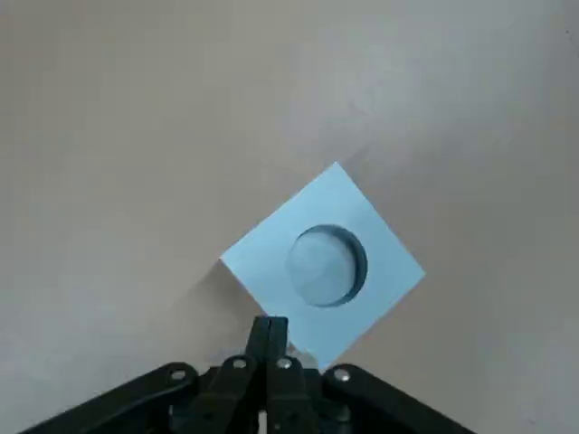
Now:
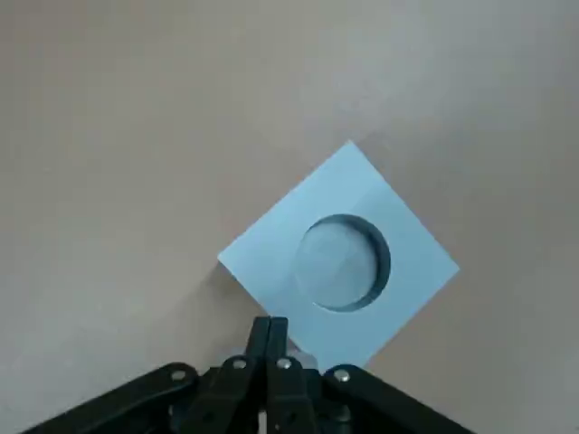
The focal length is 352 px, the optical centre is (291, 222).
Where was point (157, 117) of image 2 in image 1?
[165, 133]
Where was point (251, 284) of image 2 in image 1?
[249, 282]
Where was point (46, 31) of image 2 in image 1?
[67, 54]
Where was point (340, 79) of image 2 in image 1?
[328, 104]
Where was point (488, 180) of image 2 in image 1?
[457, 197]
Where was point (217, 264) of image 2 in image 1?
[217, 264]
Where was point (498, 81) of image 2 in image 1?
[466, 111]
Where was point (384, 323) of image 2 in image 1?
[360, 318]
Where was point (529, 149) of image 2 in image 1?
[492, 171]
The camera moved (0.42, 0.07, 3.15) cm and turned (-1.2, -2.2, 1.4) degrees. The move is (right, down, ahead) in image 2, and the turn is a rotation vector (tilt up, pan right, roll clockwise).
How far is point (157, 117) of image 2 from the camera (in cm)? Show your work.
Same point in image 1: (165, 133)
Lens distortion: small
Corrected for the turn = (165, 133) rotated by (1.2, 2.2, -1.4) degrees = (177, 129)
Parallax in x = 177 − 157 = 20 px
Pixels from centre = 177 − 291 = -114 px
Depth = (focal length × move right − pixels from centre × move ahead) / parallax = (352 × 0.42 − (-114) × 3.15) / 20 = (147.84 − (-359.1)) / 20 = 506.94 / 20 = 25.3 cm
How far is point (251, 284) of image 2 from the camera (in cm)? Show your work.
Same point in image 1: (249, 282)
Lens distortion: small
Corrected for the turn = (249, 282) rotated by (1.2, 2.2, -1.4) degrees = (264, 275)
Parallax in x = 264 − 251 = 13 px
Pixels from centre = 264 − 291 = -27 px
Depth = (focal length × move right − pixels from centre × move ahead) / parallax = (352 × 0.42 − (-27) × 3.15) / 13 = (147.84 − (-85.05)) / 13 = 232.89 / 13 = 17.9 cm
